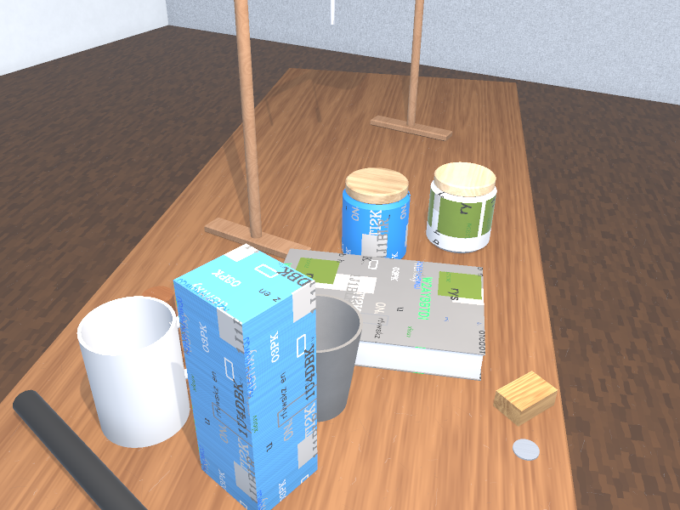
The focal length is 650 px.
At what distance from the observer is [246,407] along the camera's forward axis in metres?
0.469

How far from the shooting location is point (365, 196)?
0.801 metres

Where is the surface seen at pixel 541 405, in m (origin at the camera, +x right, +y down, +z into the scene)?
(0.195, 0.146, 0.632)

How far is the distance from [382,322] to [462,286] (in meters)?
0.118

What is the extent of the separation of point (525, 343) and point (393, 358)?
158 millimetres

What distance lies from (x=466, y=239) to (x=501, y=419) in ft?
0.975

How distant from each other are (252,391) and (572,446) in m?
1.220

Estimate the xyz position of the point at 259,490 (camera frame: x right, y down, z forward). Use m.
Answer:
(-0.063, 0.186, 0.518)

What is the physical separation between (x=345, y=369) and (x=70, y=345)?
32.4cm

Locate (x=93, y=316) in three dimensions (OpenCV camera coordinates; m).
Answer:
(-0.221, 0.055, 0.589)

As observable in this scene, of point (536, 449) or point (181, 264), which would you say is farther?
point (181, 264)

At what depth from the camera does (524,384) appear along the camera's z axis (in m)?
0.641

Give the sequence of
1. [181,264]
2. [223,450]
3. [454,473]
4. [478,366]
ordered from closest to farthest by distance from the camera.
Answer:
[223,450] < [454,473] < [478,366] < [181,264]

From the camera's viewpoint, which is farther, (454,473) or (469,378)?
(469,378)

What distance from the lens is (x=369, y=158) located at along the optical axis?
1149 mm

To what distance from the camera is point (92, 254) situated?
7.019 ft

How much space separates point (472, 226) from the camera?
0.858m

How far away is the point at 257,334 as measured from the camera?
44.2 cm

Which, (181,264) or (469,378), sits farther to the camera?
(181,264)

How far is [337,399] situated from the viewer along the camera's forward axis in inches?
24.24

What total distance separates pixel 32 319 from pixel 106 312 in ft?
4.643

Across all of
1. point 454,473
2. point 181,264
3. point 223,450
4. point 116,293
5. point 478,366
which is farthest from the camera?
point 181,264

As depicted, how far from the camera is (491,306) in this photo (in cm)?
78.5
